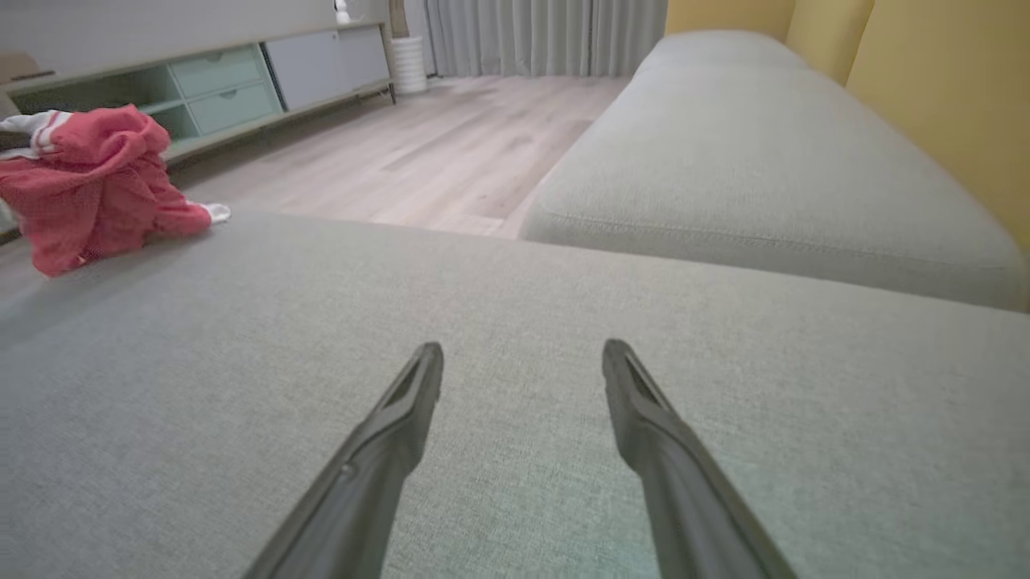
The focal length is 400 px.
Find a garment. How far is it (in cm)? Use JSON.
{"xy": [88, 185], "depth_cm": 33.8}
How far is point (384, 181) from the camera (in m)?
1.587
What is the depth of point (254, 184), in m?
1.671
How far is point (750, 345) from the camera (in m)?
0.226
